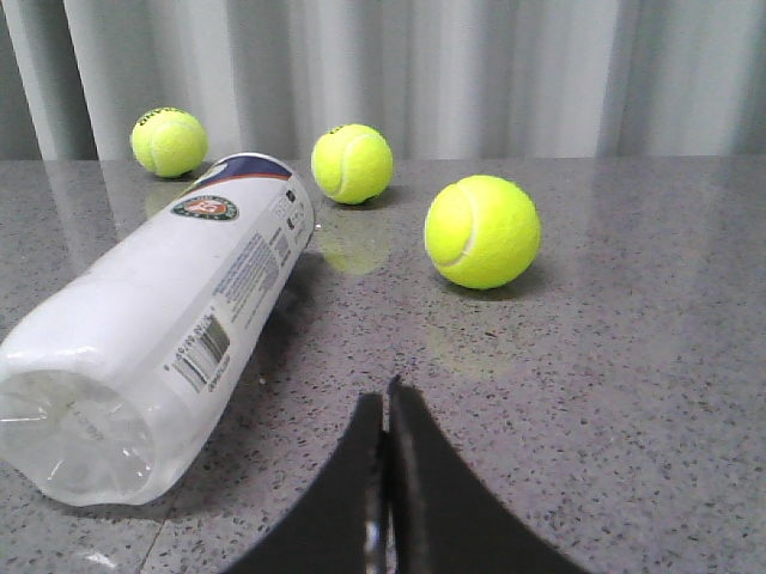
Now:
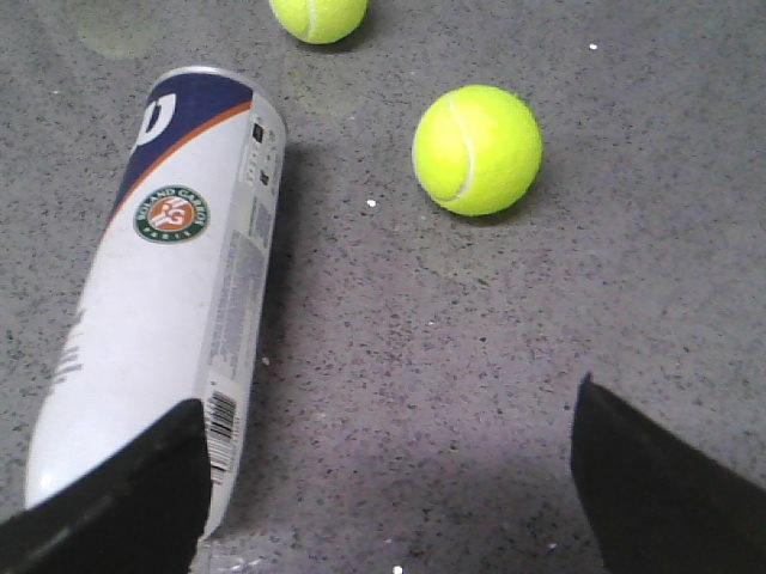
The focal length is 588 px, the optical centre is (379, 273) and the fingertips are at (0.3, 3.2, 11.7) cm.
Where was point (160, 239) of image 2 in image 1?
[192, 216]
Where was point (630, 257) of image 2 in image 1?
[637, 322]
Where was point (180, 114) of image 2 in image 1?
[229, 169]
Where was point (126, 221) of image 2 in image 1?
[165, 210]
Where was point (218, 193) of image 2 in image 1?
[249, 207]
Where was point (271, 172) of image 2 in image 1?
[296, 226]
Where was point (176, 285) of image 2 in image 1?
[198, 240]
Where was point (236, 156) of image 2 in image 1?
[270, 197]
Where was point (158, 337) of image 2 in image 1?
[172, 261]
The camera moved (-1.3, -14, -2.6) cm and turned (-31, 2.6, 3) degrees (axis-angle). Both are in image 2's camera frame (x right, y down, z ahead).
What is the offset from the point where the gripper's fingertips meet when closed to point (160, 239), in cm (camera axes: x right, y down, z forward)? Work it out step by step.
Same point in image 1: (192, 216)
Lens distortion: small
Corrected for the turn = (192, 216) rotated by (31, -2.6, -3) degrees = (100, -153)
Shift in y = -153 - 239 = -392 px
Pixels from centre = -153 - 273 = -426 px
Depth = (focal length × move down - pixels from centre × move ahead) / shift = (588 × (-14) - (-426) × (-2.6)) / (-392) = (-8232 - 1107.6) / (-392) = -9339.6 / (-392) = 23.8 cm
Right of the camera = (x - centre x) × depth / focal length = (160 - 379) × 23.8 / 588 = -8.9 cm
Down from the camera = (y - centre y) × depth / focal length = (239 - 273) × 23.8 / 588 = -1.4 cm
Offset = (right, down, depth) - fingertips = (-8.9, -1.4, 23.8) - (0.3, 3.2, 11.7) = (-9.2, -4.6, 12.1) cm
Is that point where the fingertips would close? no
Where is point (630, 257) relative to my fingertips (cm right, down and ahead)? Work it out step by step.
Same point in image 1: (637, 322)
Lens distortion: small
Corrected for the turn = (637, 322) rotated by (31, -2.6, -3) degrees = (627, -30)
Shift in y = -30 - 257 = -287 px
Pixels from centre = -30 - 273 = -303 px
Depth = (focal length × move down - pixels from centre × move ahead) / shift = (588 × (-14) - (-303) × (-2.6)) / (-287) = (-8232 - 787.8) / (-287) = -9019.8 / (-287) = 31.4 cm
Right of the camera = (x - centre x) × depth / focal length = (630 - 379) × 31.4 / 588 = 13.4 cm
Down from the camera = (y - centre y) × depth / focal length = (257 - 273) × 31.4 / 588 = -0.9 cm
Offset = (right, down, depth) - fingertips = (13.4, -0.9, 31.4) - (0.3, 3.2, 11.7) = (13.1, -4.1, 19.7) cm
Is that point where the fingertips would close? no
